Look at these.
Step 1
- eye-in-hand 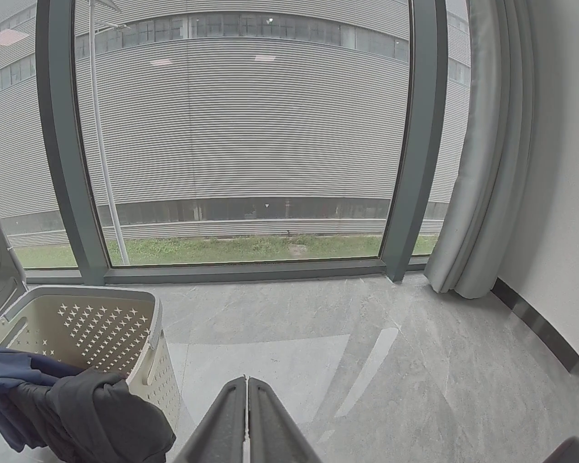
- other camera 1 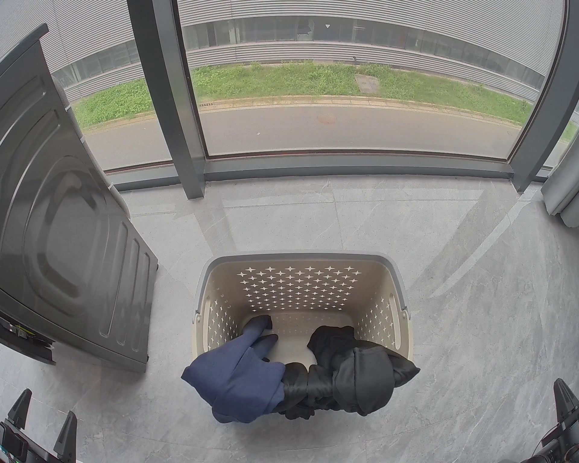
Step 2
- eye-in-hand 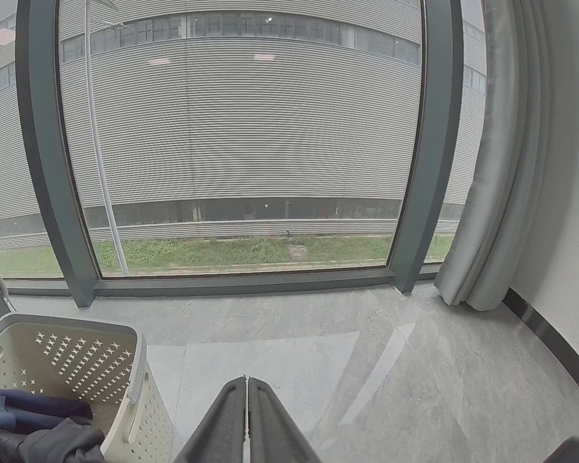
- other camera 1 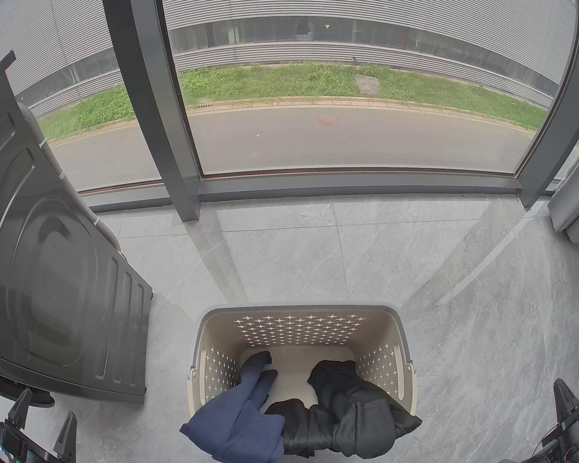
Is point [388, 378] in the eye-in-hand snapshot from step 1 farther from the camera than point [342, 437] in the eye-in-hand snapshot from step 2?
Yes.
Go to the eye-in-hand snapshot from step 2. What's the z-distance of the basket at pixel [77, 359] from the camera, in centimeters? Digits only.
33.9
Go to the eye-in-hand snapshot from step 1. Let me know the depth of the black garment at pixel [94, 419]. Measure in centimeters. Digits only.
18.0
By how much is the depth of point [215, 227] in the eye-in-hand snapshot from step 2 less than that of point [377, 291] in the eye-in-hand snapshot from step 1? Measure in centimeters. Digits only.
17.5
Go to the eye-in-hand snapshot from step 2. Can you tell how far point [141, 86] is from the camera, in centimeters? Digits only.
65.6
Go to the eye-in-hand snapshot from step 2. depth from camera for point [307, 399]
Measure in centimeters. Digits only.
58.2
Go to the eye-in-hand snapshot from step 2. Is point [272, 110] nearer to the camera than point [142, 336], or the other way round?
point [142, 336]
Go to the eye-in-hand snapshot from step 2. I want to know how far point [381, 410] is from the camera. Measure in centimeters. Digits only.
56.2
